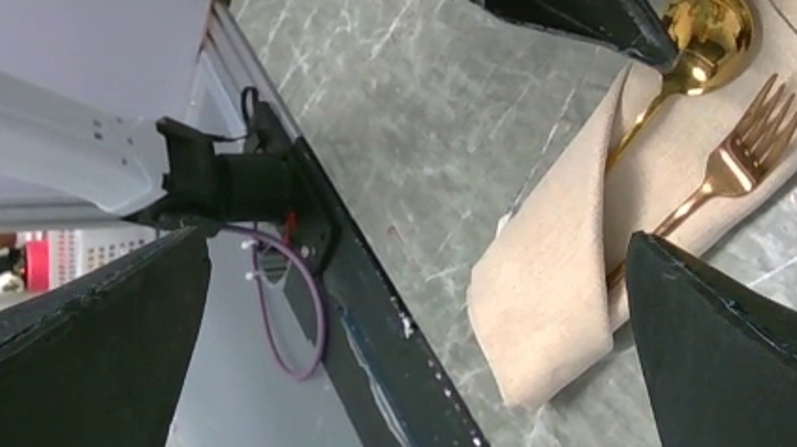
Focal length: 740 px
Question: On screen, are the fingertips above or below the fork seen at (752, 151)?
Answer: below

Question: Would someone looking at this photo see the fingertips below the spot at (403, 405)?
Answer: no

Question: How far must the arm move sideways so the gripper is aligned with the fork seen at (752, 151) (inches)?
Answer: 5.2 inches to the right

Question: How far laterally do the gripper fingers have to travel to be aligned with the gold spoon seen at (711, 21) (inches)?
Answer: 4.4 inches to the right

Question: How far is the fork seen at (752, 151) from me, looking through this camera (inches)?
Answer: 11.7 inches

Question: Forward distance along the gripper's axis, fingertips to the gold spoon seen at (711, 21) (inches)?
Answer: 5.9 inches

